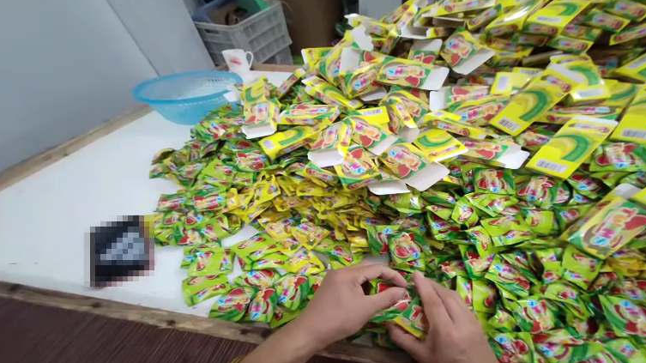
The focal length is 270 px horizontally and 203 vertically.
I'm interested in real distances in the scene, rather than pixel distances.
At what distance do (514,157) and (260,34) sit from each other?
179.7 cm

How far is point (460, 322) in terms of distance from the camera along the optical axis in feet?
0.712

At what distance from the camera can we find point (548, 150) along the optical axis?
0.354 meters

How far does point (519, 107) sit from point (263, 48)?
5.837ft

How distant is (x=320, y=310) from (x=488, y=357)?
0.534ft

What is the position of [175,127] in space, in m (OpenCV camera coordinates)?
(-0.405, -0.188, 0.866)

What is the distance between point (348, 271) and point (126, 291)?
354mm

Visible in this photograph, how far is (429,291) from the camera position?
0.244 meters

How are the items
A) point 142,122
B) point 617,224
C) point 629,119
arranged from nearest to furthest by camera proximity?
point 617,224 → point 629,119 → point 142,122

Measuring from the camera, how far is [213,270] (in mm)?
409

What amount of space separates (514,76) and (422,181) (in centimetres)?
29.9

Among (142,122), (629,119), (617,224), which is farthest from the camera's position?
(142,122)

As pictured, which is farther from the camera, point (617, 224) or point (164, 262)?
point (164, 262)

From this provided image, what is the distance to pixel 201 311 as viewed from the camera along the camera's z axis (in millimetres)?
361

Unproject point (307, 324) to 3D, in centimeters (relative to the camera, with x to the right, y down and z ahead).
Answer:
(-1.3, 16.4, 21.4)

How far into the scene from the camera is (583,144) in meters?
0.336

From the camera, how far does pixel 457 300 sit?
0.779 ft

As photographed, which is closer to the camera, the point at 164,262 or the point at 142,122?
the point at 164,262

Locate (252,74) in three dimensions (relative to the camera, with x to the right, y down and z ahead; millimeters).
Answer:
(-259, -541, 1208)

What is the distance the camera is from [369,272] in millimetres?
251

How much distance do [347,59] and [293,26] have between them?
2008 mm

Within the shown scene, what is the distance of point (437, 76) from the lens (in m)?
0.501
